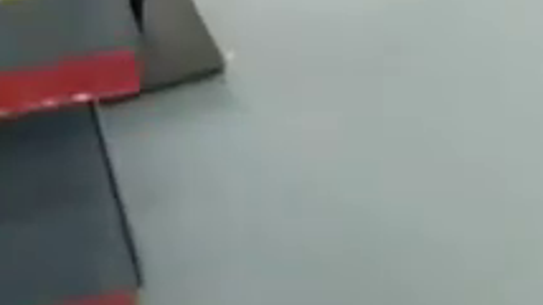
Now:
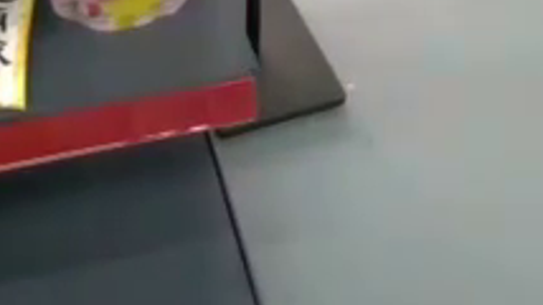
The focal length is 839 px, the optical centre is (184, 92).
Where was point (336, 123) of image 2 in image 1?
[216, 91]
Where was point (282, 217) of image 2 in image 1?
[162, 183]
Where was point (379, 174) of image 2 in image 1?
[254, 142]
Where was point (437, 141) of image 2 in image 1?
[309, 110]
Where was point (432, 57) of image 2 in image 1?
[307, 30]
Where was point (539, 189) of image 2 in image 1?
[400, 156]
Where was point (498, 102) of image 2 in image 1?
[366, 75]
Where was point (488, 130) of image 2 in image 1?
[356, 101]
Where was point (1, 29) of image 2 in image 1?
out of view
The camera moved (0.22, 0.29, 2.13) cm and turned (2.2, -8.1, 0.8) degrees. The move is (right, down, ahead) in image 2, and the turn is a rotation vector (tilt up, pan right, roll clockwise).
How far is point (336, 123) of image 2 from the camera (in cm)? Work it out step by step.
In image 1: (216, 91)
Lens distortion: small
With the camera's turn undone = (216, 91) rotated by (-2.2, 8.1, -0.8) degrees = (337, 122)
Parallax in x = 337 - 336 = 1 px, too small to triangulate
Estimated depth ≈ 133.9 cm
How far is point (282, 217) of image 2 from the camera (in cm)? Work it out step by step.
In image 1: (162, 183)
Lens distortion: small
With the camera's turn undone = (162, 183) rotated by (-2.2, 8.1, -0.8) degrees = (283, 216)
Parallax in x = 283 - 282 = 1 px, too small to triangulate
Estimated depth ≈ 123.3 cm
